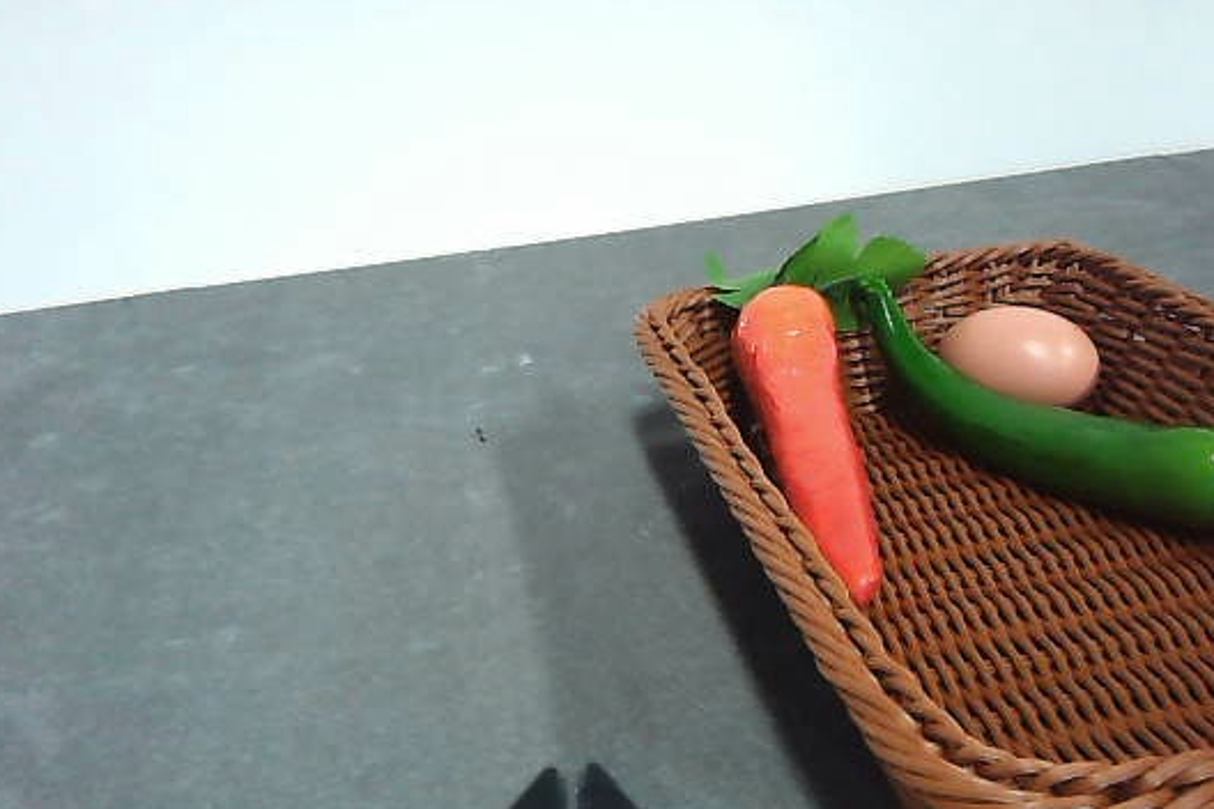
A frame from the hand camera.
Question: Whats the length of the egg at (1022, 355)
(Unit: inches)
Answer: 2.2 inches

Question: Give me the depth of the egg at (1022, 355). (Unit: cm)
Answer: 39.4 centimeters

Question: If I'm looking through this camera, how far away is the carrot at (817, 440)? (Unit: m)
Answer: 0.349 meters

